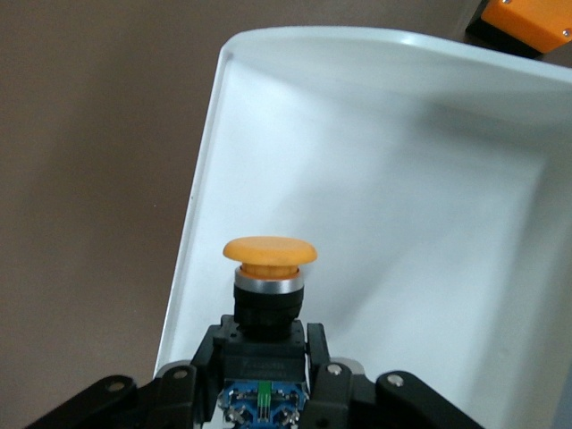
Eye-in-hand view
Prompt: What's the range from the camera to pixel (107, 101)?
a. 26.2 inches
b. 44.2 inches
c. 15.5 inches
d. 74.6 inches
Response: c

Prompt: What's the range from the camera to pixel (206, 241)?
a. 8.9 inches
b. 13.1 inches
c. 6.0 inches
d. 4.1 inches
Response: a

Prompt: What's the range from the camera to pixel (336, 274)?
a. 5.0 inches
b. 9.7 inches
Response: b

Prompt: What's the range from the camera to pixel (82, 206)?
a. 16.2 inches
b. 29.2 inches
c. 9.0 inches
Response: a

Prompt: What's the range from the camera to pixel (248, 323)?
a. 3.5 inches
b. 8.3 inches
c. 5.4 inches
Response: c

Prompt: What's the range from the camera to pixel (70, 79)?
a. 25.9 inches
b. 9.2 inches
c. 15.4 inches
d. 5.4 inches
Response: c

